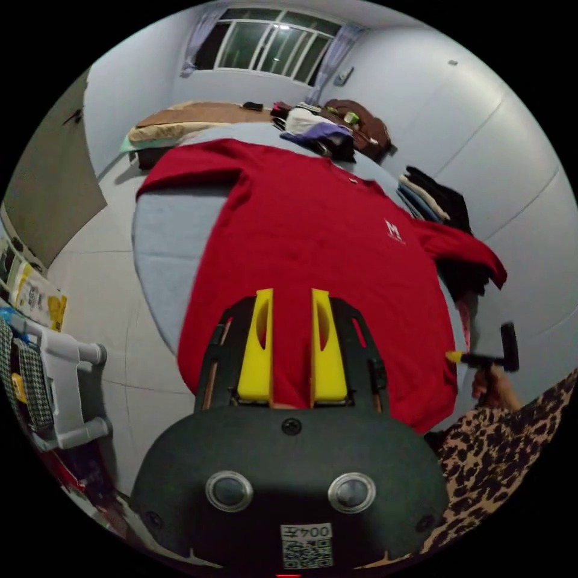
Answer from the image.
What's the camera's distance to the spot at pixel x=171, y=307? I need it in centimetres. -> 17.0
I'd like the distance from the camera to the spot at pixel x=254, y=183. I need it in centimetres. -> 29.0
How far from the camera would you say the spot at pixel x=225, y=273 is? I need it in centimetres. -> 20.2
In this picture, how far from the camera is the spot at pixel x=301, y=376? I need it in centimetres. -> 18.7
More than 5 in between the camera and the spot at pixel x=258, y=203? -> yes
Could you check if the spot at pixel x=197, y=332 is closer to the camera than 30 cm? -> yes
